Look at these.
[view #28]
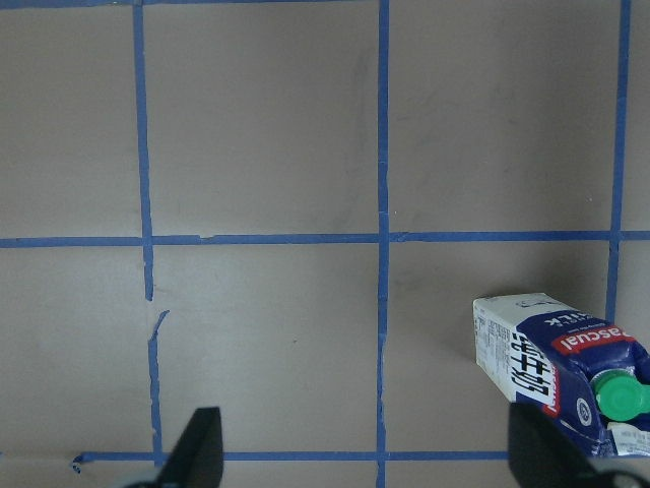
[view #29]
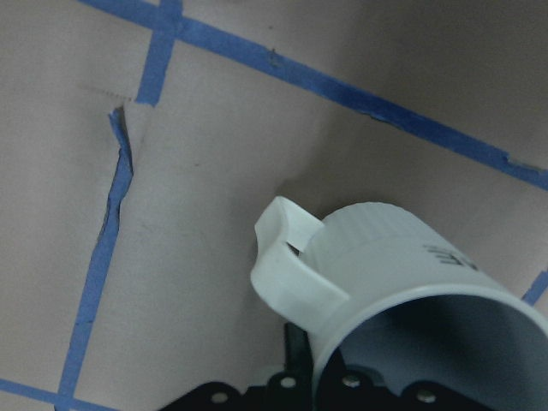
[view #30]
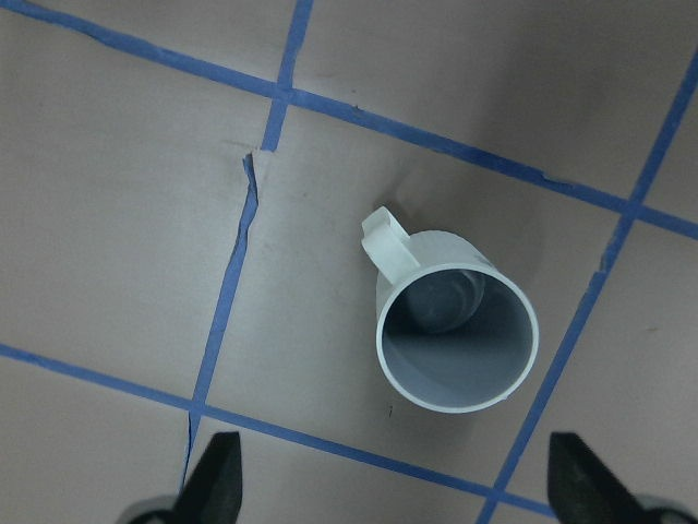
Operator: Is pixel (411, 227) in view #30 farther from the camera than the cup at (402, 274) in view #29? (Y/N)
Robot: Y
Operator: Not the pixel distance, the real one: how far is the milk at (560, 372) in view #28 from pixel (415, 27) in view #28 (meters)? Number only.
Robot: 0.338
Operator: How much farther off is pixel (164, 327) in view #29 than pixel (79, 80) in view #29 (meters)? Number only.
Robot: 0.055
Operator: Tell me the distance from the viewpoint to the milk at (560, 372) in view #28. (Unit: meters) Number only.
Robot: 0.339
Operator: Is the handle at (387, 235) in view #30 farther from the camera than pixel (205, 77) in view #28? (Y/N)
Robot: N
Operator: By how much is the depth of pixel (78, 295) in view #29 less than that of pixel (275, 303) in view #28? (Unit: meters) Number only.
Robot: 0.272
